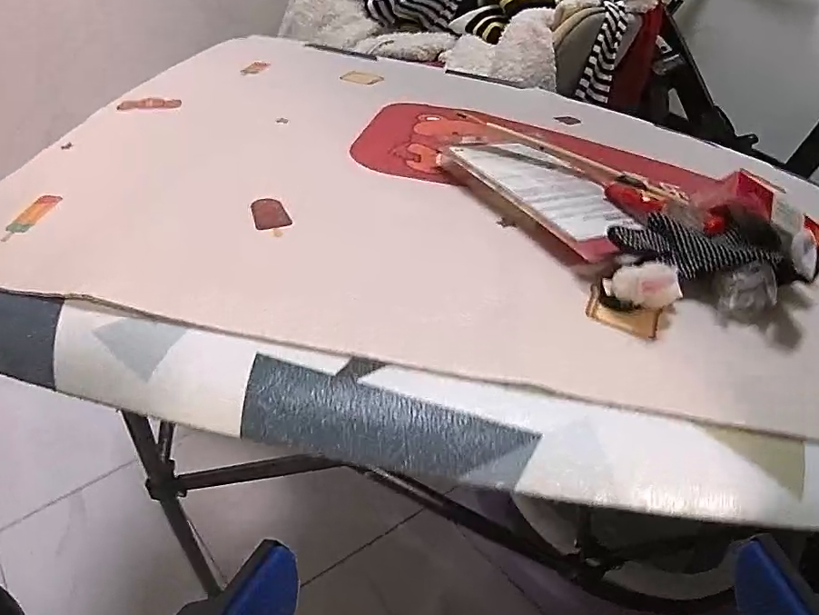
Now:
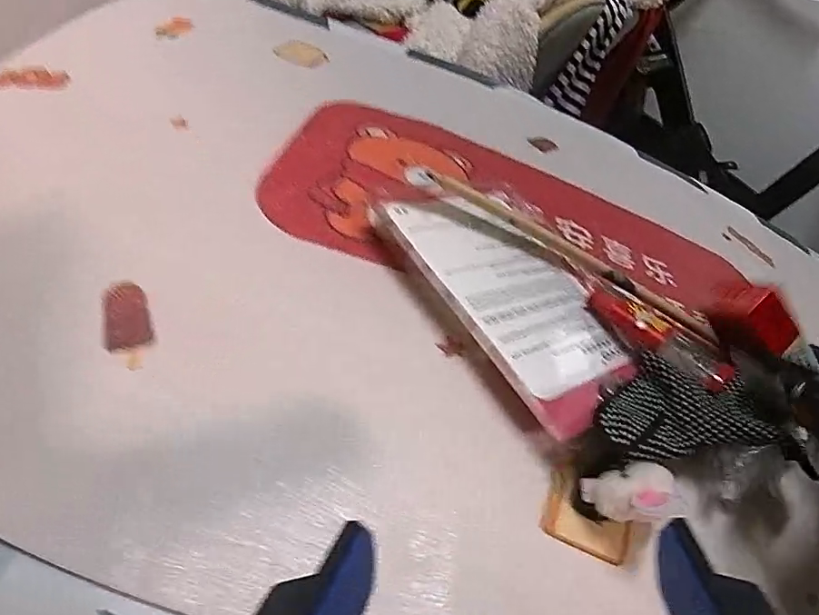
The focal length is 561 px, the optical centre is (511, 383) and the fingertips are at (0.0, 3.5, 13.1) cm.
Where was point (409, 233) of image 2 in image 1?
[468, 159]
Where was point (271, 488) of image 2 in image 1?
[384, 288]
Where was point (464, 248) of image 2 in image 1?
[509, 168]
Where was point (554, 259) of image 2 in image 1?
[578, 173]
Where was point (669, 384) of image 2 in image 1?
[671, 231]
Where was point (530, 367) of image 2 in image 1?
[565, 222]
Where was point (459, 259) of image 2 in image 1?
[506, 172]
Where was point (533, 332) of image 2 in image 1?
[566, 208]
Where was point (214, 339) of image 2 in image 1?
[335, 221]
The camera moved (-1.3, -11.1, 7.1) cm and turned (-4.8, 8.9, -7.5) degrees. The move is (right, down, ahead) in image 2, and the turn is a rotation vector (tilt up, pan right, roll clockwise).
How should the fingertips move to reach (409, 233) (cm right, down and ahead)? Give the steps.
Match in image 1: (468, 159)
Lens distortion: too large to triangulate
Estimated depth ≈ 26.1 cm
Right of the camera ≈ -5.0 cm
Down from the camera ≈ -7.3 cm
Offset = (right, down, depth) − fingertips = (-5.0, -7.3, 26.1) − (0.0, 3.5, 13.1) = (-5.0, -10.8, 13.0) cm
Is that point where the fingertips would close? no
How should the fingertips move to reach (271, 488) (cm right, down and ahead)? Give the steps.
Match in image 1: (384, 288)
Lens distortion: large, but it mostly cancels out here
Corrected for the turn = (384, 288) rotated by (4.8, -8.9, 7.5) degrees = (303, 210)
Parallax in y = 210 − 488 = -278 px
Pixels from centre = 210 − 383 = -173 px
Depth = (focal length × move down − pixels from centre × move ahead) ÷ parallax = (561 × (-11.1) − (-173) × 7.1) ÷ (-278) = (-6227.1 − (-1228.3)) ÷ (-278) = -4998.8 ÷ (-278) = 18.0 cm
Right of the camera ≈ -8.4 cm
Down from the camera ≈ 3.7 cm
Offset = (right, down, depth) − fingertips = (-8.4, 3.7, 18.0) − (0.0, 3.5, 13.1) = (-8.4, 0.2, 4.9) cm
Is that point where the fingertips would close? no
